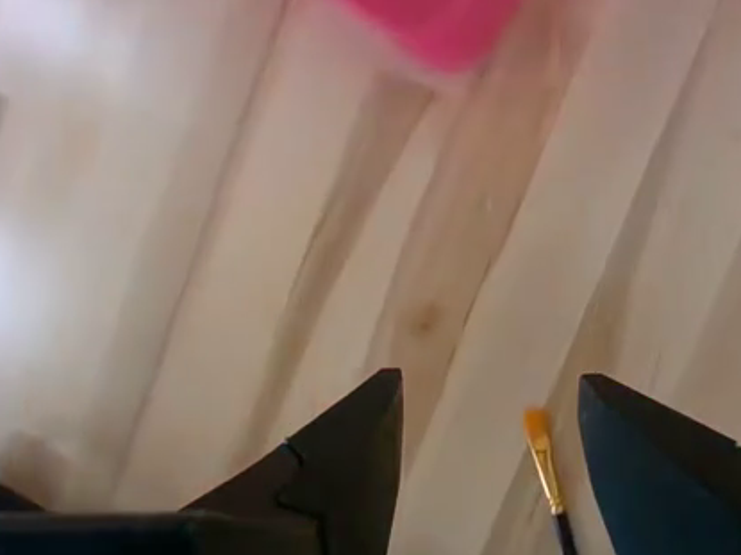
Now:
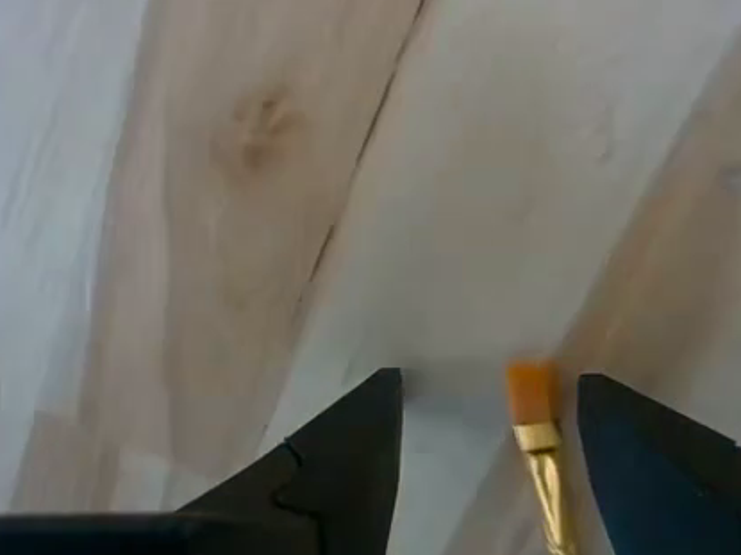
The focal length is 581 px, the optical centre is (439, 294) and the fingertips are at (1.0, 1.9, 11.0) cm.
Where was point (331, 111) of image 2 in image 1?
[454, 306]
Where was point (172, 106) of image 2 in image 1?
[397, 313]
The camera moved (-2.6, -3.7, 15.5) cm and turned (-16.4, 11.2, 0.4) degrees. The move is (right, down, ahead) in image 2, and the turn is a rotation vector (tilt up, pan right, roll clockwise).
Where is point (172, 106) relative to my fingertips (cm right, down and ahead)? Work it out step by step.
Same point in image 1: (397, 313)
Lens distortion: small
With the camera's turn undone = (397, 313) rotated by (16.4, -11.2, -0.4) degrees = (275, 141)
Disparity in x = 275 − 172 = 103 px
Pixels from centre = 275 − 439 = -164 px
Depth = (focal length × move right − pixels from centre × move ahead) / disparity = (581 × (-2.6) − (-164) × 15.5) / 103 = (-1510.6 − (-2542)) / 103 = 1031.4 / 103 = 10.0 cm
Right of the camera = (x − centre x) × depth / focal length = (172 − 439) × 10.0 / 581 = -4.6 cm
Down from the camera = (y − centre y) × depth / focal length = (106 − 294) × 10.0 / 581 = -3.2 cm
From the fingertips = (right, down, depth) − fingertips = (-4.6, -3.2, 10.0) − (1.0, 1.9, 11.0) = (-5.6, -5.1, -1.0) cm
Between the fingers? no
